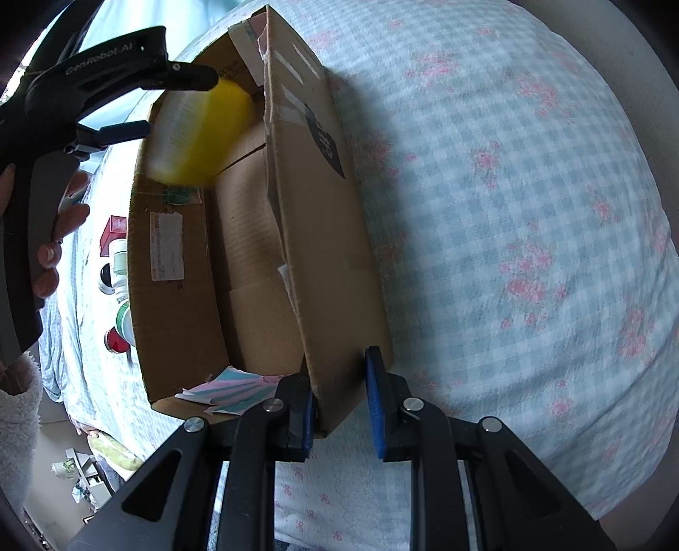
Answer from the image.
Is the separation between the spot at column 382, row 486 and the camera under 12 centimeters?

No

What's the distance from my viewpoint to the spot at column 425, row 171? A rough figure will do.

About 15 centimeters from the camera.

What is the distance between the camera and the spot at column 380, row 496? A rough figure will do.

Approximately 17 centimeters.

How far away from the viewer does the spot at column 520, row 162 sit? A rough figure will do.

It's roughly 13 centimeters from the lens.

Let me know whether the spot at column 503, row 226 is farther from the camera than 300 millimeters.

No

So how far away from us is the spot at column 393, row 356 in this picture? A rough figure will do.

It's roughly 16 centimeters from the lens.

